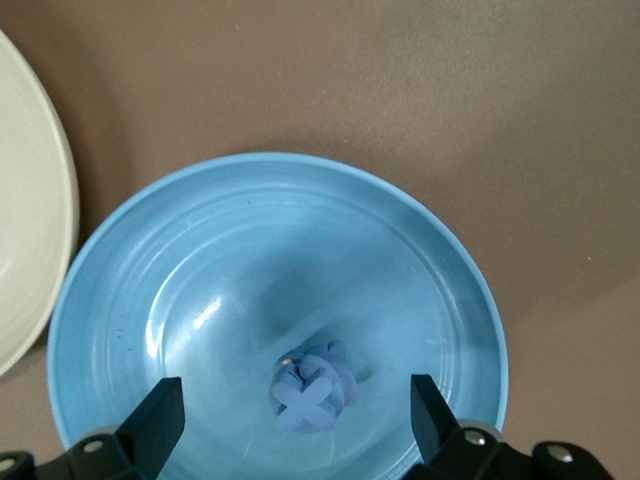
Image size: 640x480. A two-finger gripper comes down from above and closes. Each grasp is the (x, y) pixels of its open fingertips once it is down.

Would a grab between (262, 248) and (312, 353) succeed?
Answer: No

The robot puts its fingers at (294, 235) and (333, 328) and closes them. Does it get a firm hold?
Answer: No

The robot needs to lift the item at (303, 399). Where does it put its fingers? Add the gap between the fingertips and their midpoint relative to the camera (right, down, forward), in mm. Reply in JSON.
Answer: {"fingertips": [[269, 316], [361, 428]], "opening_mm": 70, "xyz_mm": [-3, 62, 182]}

